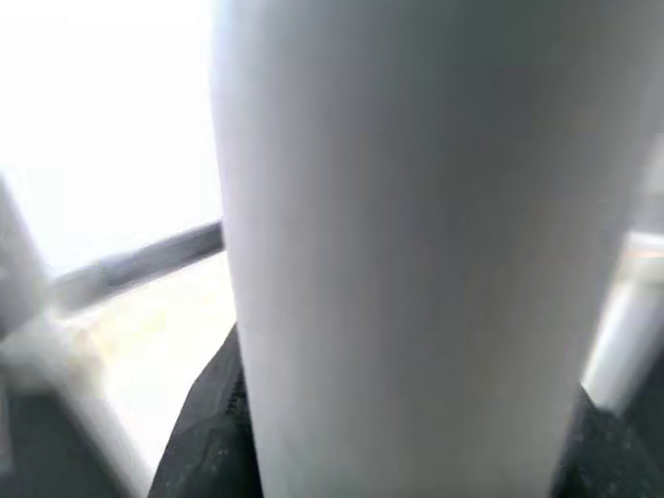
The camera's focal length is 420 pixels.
Pixel (561, 29) or pixel (579, 470): which one is nearer the camera?
=> pixel (561, 29)
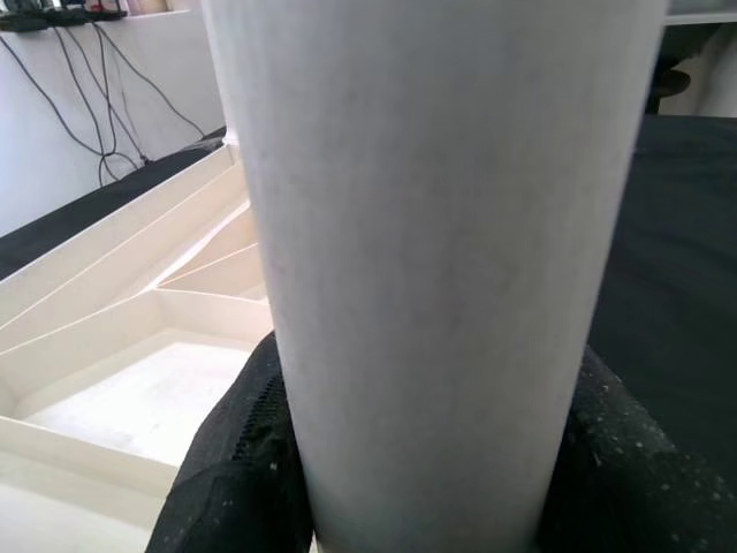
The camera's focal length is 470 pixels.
Pixel (115, 441) or pixel (387, 72): which one is nearer the camera?
=> pixel (387, 72)
